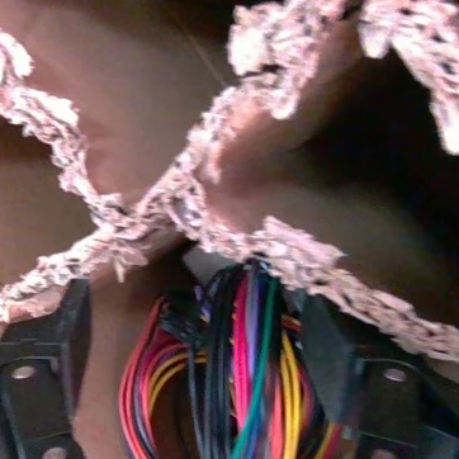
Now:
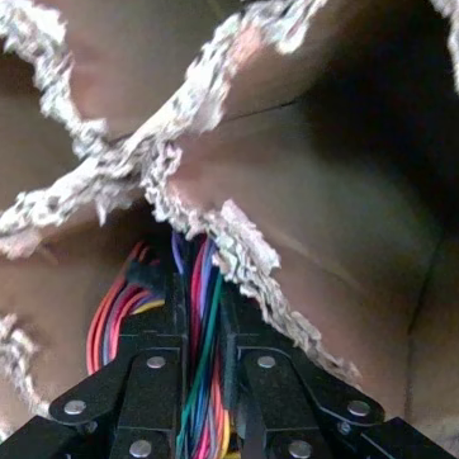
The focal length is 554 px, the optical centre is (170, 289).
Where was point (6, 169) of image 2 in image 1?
[27, 234]
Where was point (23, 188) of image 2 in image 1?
[43, 252]
